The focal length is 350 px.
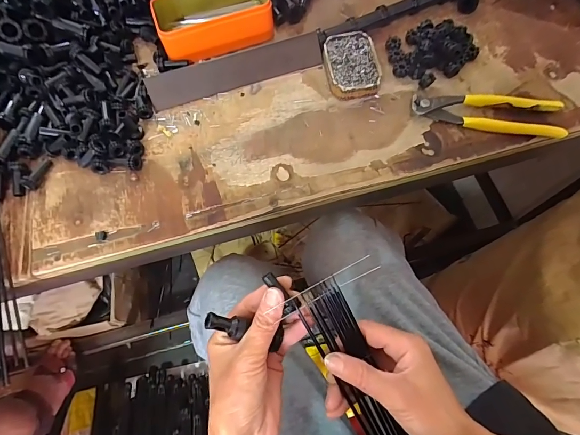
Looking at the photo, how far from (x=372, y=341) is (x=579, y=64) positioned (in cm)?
41.9

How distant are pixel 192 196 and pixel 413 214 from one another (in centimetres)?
84.1

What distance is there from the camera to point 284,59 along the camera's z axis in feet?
1.425

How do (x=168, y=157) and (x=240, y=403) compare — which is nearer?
(x=240, y=403)

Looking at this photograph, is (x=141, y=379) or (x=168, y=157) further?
(x=141, y=379)

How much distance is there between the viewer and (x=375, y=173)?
38.1 cm

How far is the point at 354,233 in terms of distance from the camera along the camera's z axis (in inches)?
16.96

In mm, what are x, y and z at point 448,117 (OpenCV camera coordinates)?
(183, -115, 398)

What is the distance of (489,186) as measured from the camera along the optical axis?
3.120 feet

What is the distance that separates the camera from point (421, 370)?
0.279 meters

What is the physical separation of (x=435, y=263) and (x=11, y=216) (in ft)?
3.795

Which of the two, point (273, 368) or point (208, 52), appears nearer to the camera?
point (273, 368)

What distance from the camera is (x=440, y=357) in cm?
38.3

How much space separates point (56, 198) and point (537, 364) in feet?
2.436

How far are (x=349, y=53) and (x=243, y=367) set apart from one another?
37.5 centimetres

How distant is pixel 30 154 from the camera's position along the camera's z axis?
1.303 ft

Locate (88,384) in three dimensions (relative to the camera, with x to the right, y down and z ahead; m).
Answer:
(-0.552, 0.457, 0.948)

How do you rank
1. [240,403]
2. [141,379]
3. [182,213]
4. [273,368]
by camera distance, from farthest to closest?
[141,379] → [182,213] → [273,368] → [240,403]

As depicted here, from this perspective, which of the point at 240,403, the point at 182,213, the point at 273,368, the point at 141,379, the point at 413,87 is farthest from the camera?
the point at 141,379

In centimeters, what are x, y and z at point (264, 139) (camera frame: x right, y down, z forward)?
(-3.1, -9.2, 40.8)

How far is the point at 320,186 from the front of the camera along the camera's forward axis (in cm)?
38.0

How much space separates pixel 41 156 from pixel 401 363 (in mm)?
439

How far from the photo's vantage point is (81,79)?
1.415ft
